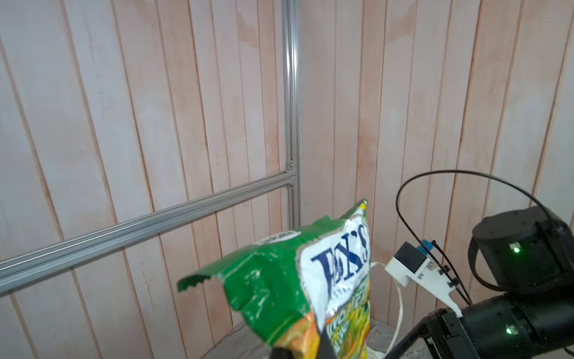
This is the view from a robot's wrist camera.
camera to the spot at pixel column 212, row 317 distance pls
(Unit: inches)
About 24.8 in from the camera.
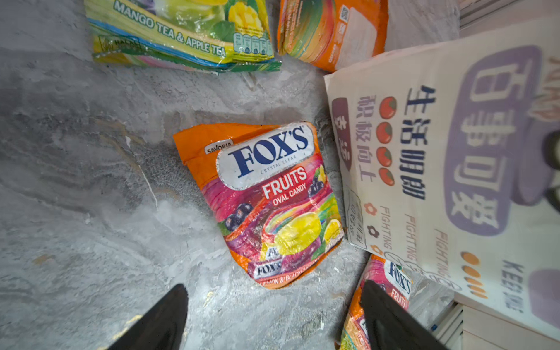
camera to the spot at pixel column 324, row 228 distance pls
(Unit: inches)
About 7.6 in from the camera.
